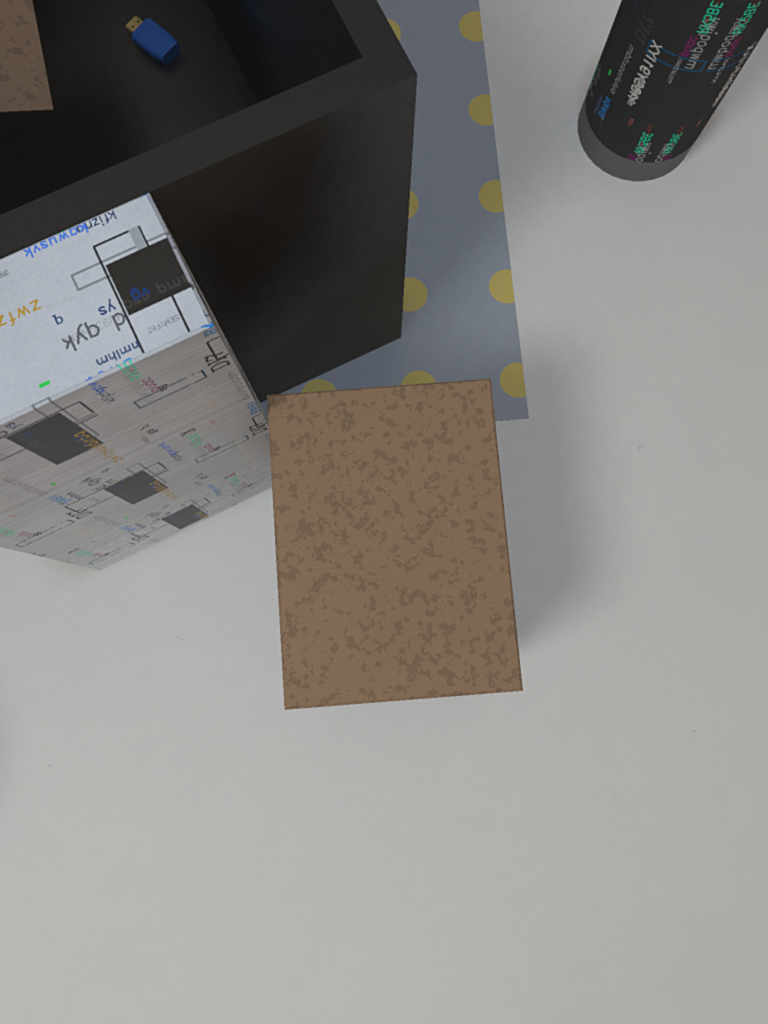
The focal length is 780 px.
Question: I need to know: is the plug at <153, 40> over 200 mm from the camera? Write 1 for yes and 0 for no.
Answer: 1

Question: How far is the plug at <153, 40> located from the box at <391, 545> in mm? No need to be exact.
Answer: 288

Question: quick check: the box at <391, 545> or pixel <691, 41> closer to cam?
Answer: box at <391, 545>

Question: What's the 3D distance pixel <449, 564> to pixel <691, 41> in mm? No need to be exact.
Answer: 214

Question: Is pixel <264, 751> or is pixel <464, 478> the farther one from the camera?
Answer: pixel <264, 751>

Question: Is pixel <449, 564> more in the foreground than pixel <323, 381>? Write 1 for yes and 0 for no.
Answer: 1

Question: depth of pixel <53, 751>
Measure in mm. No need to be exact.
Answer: 329

